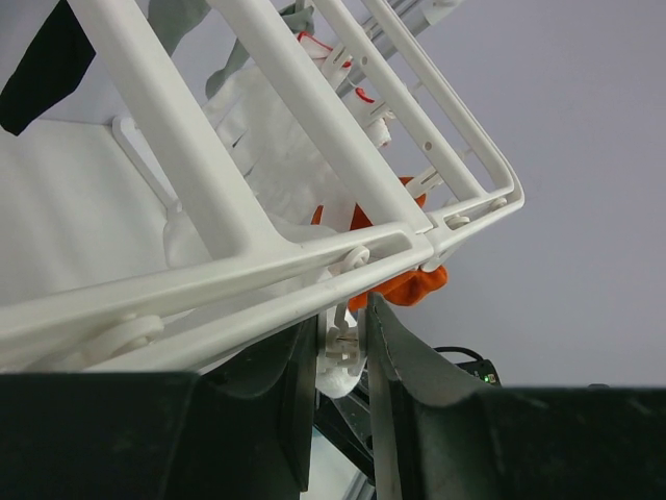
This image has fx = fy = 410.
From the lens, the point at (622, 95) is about 65.8 centimeters away.
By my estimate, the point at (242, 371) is 8.0 centimeters from the camera.
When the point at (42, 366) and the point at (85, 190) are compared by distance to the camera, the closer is the point at (42, 366).
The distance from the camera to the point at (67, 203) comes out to 51.6 centimeters.
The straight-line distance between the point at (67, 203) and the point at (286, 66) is 46.7 centimeters.
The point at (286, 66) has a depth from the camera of 18.1 centimeters.
